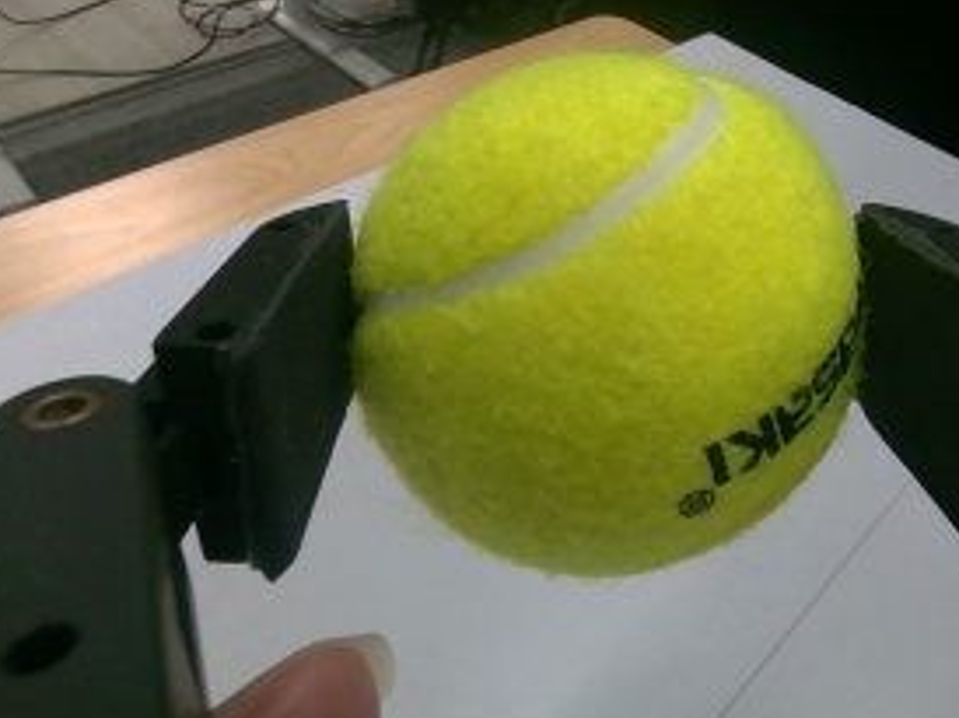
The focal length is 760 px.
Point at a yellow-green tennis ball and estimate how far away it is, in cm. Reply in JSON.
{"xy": [607, 341], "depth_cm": 6.7}
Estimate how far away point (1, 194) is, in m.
1.334
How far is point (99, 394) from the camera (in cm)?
7.3
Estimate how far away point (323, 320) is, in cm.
8.7
